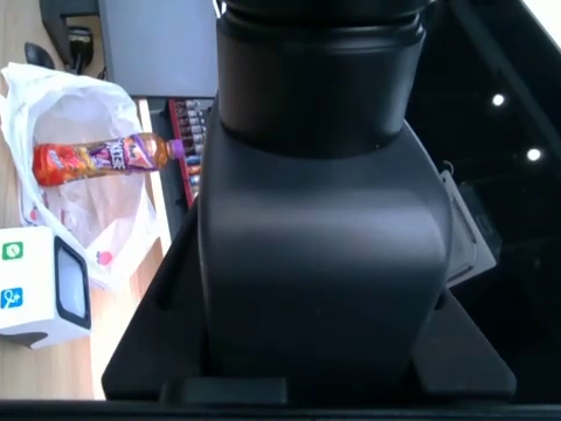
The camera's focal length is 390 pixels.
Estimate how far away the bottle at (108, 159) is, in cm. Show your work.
True span ~ 5.0 cm
Opposite edges: (106, 140), (110, 173)
Apparent span = sqrt((110 - 106)**2 + (173 - 140)**2) = 33 px
Depth = focal length * true span / apparent span = 390 * 5.0 / 33 = 59.1 cm
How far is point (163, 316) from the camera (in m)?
0.079
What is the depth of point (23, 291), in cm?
34.9
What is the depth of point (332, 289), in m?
0.061
